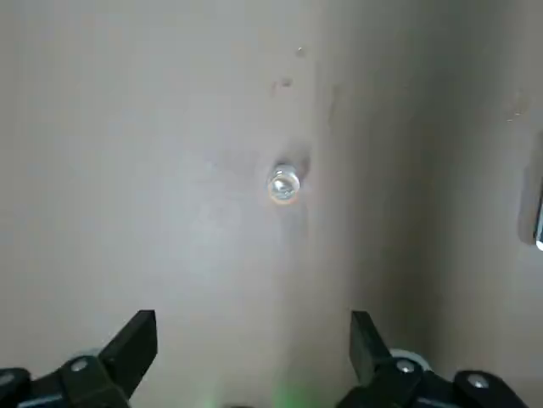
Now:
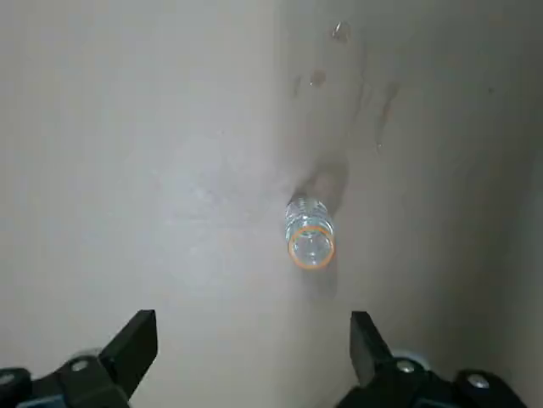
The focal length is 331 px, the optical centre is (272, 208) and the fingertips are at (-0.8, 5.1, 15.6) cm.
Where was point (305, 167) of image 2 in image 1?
[280, 145]
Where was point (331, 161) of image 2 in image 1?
[299, 140]
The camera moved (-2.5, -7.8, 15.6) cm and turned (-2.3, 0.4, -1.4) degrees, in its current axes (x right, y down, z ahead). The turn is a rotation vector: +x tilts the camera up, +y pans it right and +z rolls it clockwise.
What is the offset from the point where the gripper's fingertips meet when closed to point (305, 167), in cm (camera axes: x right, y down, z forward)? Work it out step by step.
Match in image 1: (280, 145)
Lens distortion: small
Without the rotation = (280, 145) rotated by (2.3, -0.4, 1.4) degrees = (279, 131)
Shift in y = 131 − 167 = -36 px
Pixels from centre = 131 − 208 = -77 px
Depth = (focal length × move down − pixels from centre × move ahead) / shift = (331 × (-7.8) − (-77) × 15.6) / (-36) = (-2581.8 − (-1201.2)) / (-36) = -1380.6 / (-36) = 38.3 cm
Right of the camera = (x − centre x) × depth / focal length = (305 − 272) × 38.3 / 331 = 3.8 cm
Down from the camera = (y − centre y) × depth / focal length = (167 − 208) × 38.3 / 331 = -4.7 cm
From the fingertips = (right, down, depth) − fingertips = (3.8, -4.7, 38.3) − (-0.8, 5.1, 15.6) = (4.6, -9.8, 22.7) cm
Would the fingertips close on that exact spot? no
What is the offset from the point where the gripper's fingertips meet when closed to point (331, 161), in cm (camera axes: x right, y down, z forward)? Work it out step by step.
Match in image 1: (299, 140)
Lens distortion: small
Without the rotation = (299, 140) rotated by (2.3, -0.4, 1.4) degrees = (299, 127)
Shift in y = 127 − 161 = -34 px
Pixels from centre = 127 − 208 = -81 px
Depth = (focal length × move down − pixels from centre × move ahead) / shift = (331 × (-7.8) − (-81) × 15.6) / (-34) = (-2581.8 − (-1263.6)) / (-34) = -1318.2 / (-34) = 38.8 cm
Right of the camera = (x − centre x) × depth / focal length = (331 − 272) × 38.8 / 331 = 6.9 cm
Down from the camera = (y − centre y) × depth / focal length = (161 − 208) × 38.8 / 331 = -5.5 cm
From the fingertips = (right, down, depth) − fingertips = (6.9, -5.5, 38.8) − (-0.8, 5.1, 15.6) = (7.7, -10.6, 23.2) cm
Would the fingertips close on that exact spot? no
